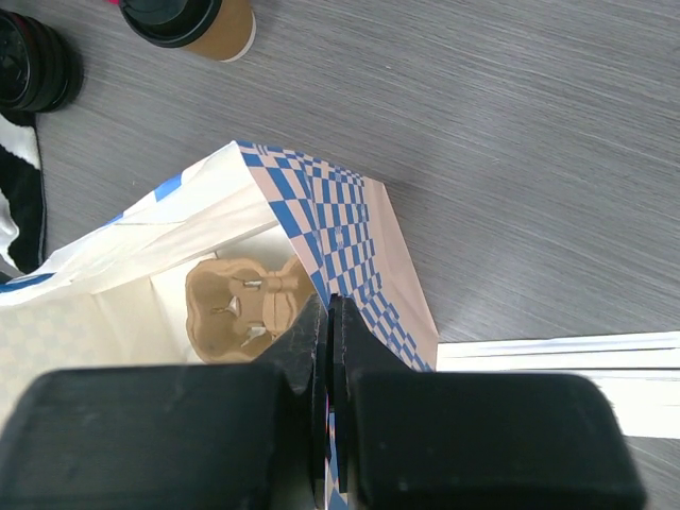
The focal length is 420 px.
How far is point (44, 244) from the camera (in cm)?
48.2
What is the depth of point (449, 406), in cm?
3.3
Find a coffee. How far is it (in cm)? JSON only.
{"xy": [216, 29], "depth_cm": 32.5}
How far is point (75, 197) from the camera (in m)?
0.464
